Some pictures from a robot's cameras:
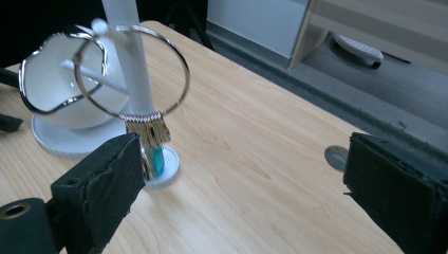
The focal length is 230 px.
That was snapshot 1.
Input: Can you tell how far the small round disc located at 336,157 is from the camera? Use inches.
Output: 14.0in.
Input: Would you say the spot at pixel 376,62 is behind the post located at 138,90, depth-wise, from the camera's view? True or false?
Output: True.
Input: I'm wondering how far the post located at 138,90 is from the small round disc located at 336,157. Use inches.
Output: 12.1in.
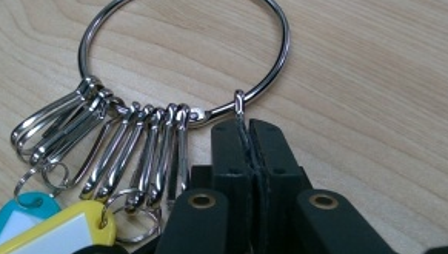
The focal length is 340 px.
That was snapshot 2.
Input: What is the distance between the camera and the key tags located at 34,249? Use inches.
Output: 3.5in.
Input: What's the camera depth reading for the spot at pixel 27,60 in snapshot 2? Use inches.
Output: 5.6in.
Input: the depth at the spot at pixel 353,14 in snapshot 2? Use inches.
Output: 5.9in.
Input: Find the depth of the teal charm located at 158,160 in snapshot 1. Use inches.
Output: 10.4in.
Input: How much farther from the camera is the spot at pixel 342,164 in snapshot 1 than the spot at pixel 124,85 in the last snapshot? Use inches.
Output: 8.3in.
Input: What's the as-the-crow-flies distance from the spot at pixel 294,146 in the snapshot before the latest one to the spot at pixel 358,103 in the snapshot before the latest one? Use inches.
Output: 50.4in.
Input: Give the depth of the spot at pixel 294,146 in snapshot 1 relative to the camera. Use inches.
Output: 13.9in.
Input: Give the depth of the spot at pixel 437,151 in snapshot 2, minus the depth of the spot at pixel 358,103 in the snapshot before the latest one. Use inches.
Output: -50.5in.
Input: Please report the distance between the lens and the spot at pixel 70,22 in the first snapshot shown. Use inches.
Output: 52.4in.
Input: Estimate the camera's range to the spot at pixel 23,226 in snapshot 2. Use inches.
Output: 3.8in.
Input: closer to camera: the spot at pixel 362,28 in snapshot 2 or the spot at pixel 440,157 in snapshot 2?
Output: The spot at pixel 440,157 in snapshot 2.
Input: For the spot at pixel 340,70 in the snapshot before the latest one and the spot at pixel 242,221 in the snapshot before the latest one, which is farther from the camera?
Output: The spot at pixel 340,70 in the snapshot before the latest one.
